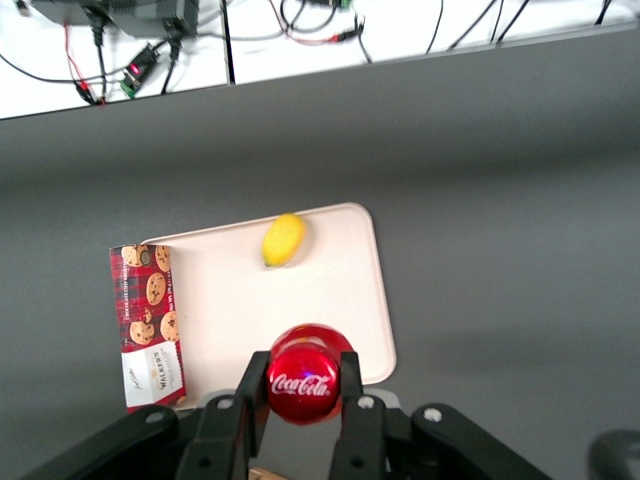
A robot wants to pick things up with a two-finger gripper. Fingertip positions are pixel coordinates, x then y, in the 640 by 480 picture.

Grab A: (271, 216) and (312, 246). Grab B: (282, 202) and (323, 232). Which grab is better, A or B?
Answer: A

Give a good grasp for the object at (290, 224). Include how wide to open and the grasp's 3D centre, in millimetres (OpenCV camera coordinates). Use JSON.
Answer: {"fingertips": [[265, 230], [304, 254]], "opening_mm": 69, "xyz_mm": [-59, 3, 573]}

